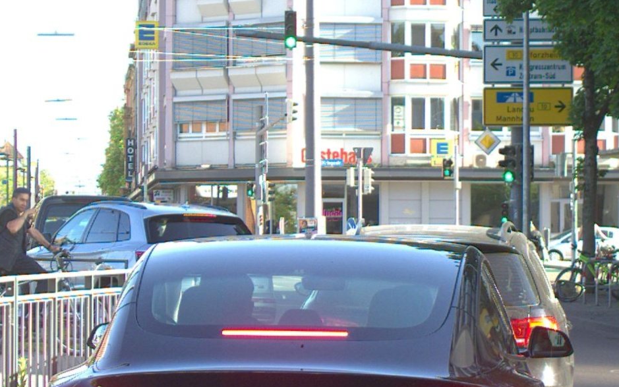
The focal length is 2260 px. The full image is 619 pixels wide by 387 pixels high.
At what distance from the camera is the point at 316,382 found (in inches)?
270

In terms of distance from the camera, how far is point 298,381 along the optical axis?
6.84 m

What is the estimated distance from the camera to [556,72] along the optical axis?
4928 cm

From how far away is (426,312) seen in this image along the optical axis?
290 inches
